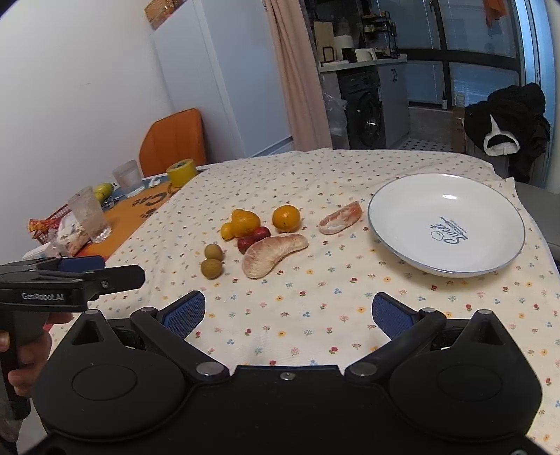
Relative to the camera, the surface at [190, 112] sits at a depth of 113.4 cm.
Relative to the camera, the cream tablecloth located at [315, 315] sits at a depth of 25.4 cm.
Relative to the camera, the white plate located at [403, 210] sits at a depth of 33.9 cm.
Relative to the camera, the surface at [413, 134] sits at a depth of 248.5 cm.
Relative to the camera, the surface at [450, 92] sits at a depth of 199.8 cm.
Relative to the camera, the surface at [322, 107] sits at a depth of 131.7 cm.
